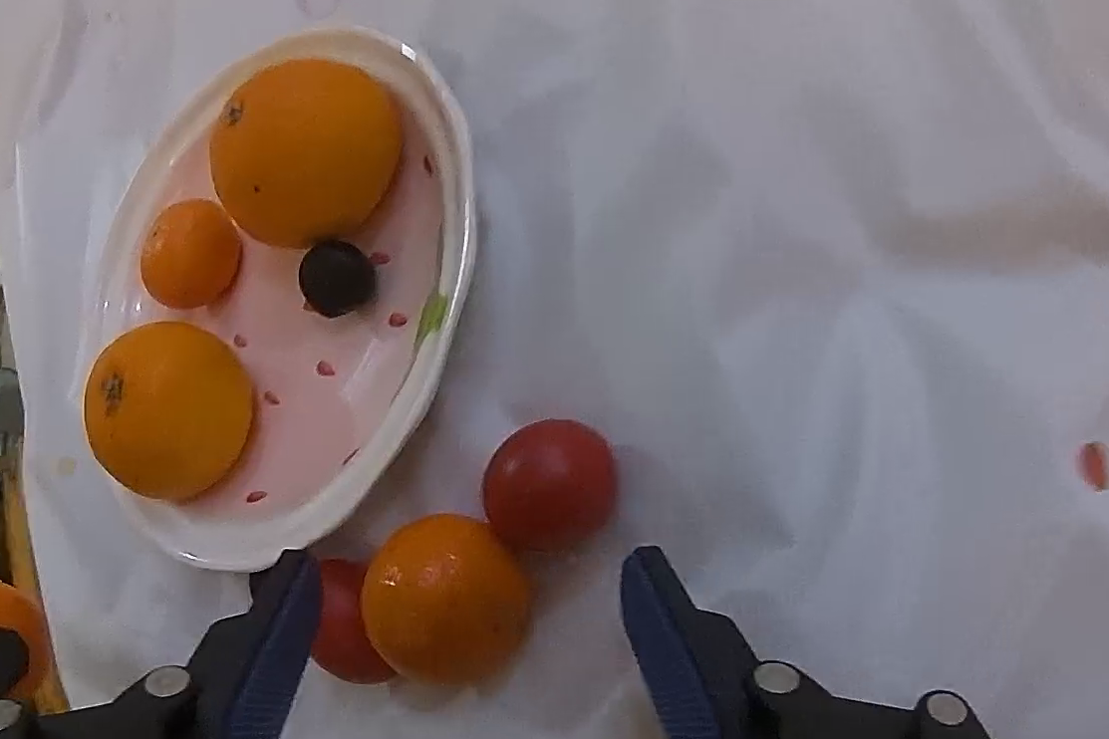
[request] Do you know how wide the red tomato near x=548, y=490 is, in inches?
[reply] I'd say 1.2 inches.
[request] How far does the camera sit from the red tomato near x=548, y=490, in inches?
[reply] About 5.2 inches from the camera.
